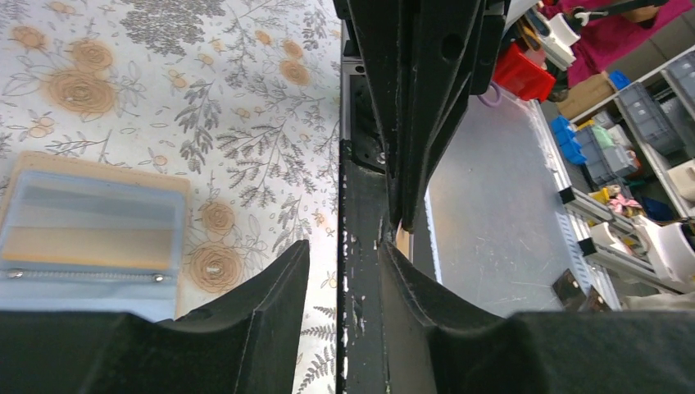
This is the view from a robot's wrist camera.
camera depth of the card holder at column 93, row 231: 23 cm
the card holder at column 93, row 231 horizontal side vs hand: left
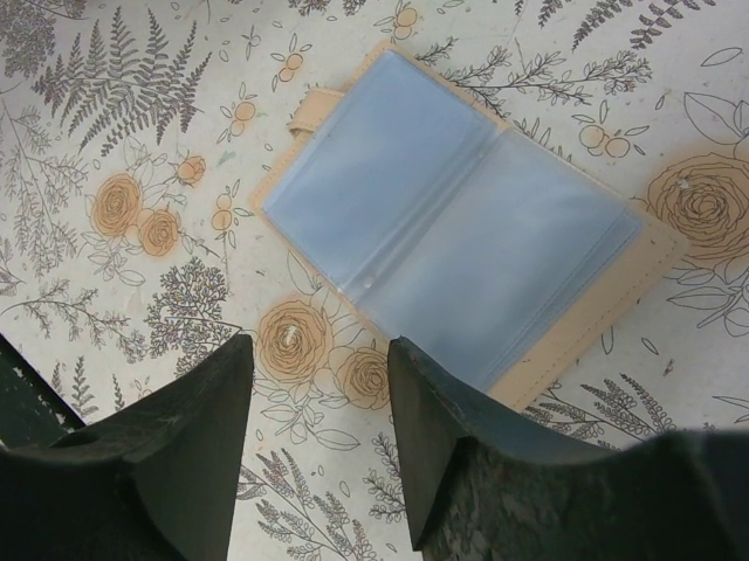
camera depth of the card holder at column 467, row 239: 21 cm
the card holder at column 467, row 239 horizontal side vs hand: right
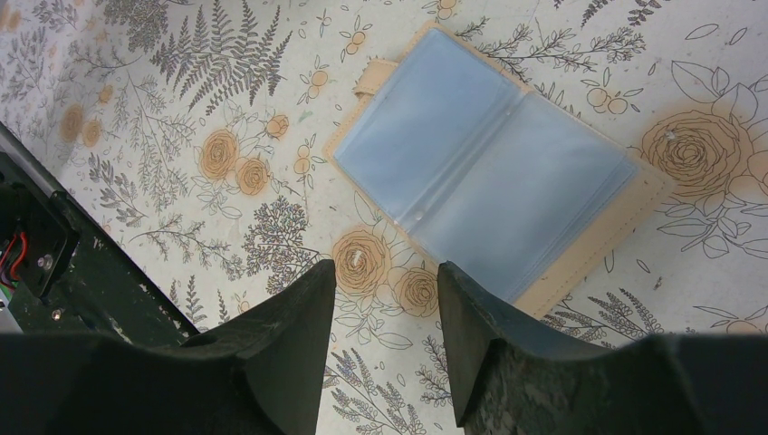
camera depth of the card holder at column 513, row 195: 20 cm
the card holder at column 513, row 195 horizontal side vs hand: right
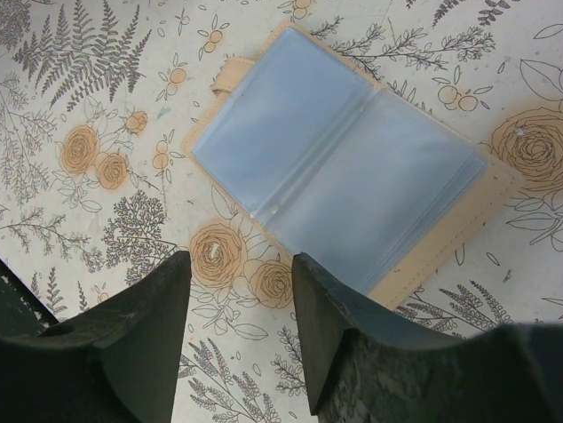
camera depth of the card holder at column 342, row 169: 20 cm
the card holder at column 342, row 169 horizontal side vs hand: right
